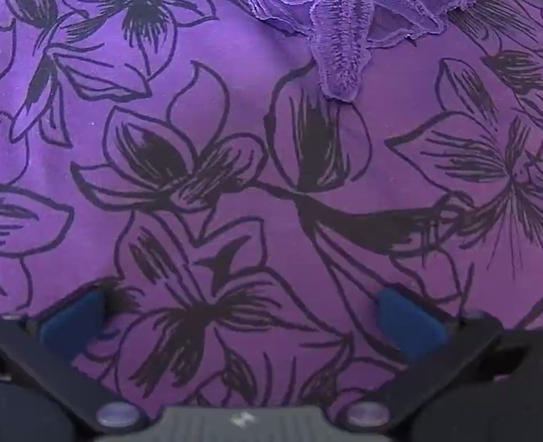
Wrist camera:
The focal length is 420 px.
Give the depth of point (418, 166) relative to the camera. Measure in centimetres.
Answer: 17
Quick check: how far is point (359, 338) from point (492, 283)? Measure in centimetres.
Answer: 6
Give me the range from the camera to point (331, 76). Measure in centimetres.
Answer: 18
Does the camera see point (521, 118) from a shorter distance than point (359, 338)? (yes/no)
Answer: no
Which is the far one, point (359, 185) or point (463, 18)?
Answer: point (463, 18)
How far from the camera would you say point (492, 283) is? Measure in centimetres.
Answer: 15
